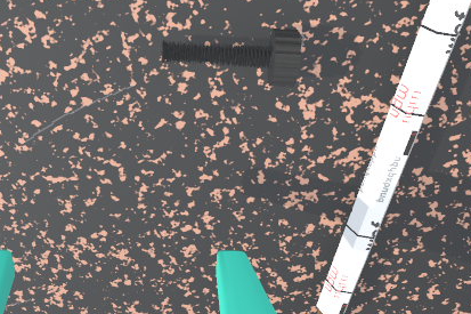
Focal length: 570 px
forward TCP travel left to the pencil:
1.1 inches
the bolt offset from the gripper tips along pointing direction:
1.2 inches
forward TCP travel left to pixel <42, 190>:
1.5 inches
